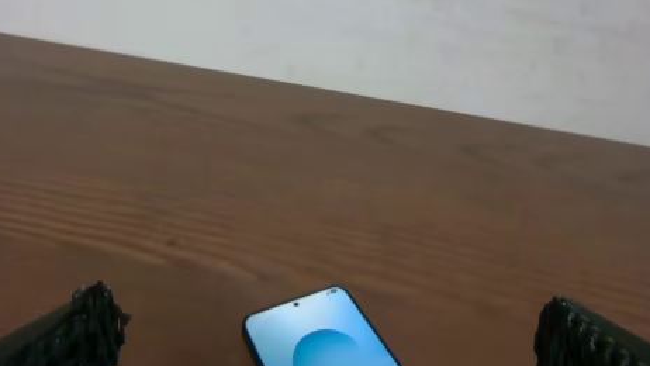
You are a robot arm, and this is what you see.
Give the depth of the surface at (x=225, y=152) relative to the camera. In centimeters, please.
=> 44.4 cm
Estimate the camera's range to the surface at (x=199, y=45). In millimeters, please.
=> 583 mm
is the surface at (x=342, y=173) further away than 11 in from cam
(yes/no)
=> yes
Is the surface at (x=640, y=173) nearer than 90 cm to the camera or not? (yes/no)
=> yes
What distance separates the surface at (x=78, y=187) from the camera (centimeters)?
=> 36.9 cm
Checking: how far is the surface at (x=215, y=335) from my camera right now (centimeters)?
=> 28.0 cm
